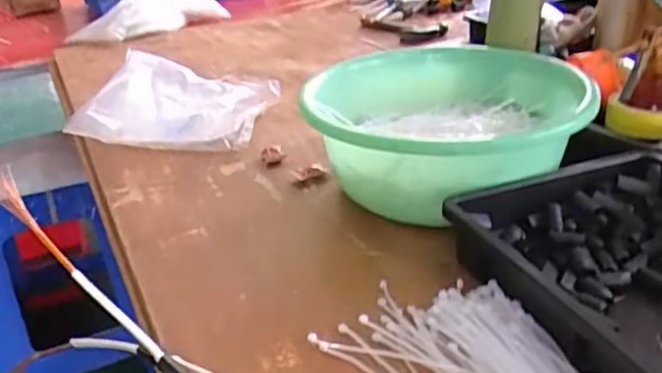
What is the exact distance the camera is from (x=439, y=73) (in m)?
0.83

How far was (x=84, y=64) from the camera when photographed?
1.27m

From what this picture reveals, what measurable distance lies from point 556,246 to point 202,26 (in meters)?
1.15

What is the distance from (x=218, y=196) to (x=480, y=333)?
14.50 inches

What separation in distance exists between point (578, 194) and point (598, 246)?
2.07 inches

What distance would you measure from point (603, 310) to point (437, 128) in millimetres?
289

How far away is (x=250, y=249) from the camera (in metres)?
0.63

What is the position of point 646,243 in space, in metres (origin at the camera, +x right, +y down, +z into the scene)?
(0.287, 0.052, 0.569)

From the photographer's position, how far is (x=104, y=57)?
127.0cm

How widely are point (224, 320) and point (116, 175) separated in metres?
0.36

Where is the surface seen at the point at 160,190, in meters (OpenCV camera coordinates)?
(-0.207, 0.005, 0.759)

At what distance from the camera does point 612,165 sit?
0.63 m

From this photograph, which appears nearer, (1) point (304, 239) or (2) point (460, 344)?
(2) point (460, 344)

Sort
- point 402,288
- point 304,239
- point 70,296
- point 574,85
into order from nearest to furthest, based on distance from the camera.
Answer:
1. point 402,288
2. point 304,239
3. point 574,85
4. point 70,296

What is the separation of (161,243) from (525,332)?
0.37m

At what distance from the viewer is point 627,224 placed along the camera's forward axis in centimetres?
61.4

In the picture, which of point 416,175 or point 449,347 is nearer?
point 449,347

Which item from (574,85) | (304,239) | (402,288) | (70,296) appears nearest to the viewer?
(402,288)

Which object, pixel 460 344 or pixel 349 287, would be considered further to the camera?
pixel 349 287

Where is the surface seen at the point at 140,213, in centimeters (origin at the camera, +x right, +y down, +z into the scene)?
(-21.7, 3.1, 71.6)

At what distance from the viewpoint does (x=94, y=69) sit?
1.24m

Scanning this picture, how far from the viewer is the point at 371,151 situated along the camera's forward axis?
58.2 cm

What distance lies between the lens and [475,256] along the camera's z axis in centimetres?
53.5
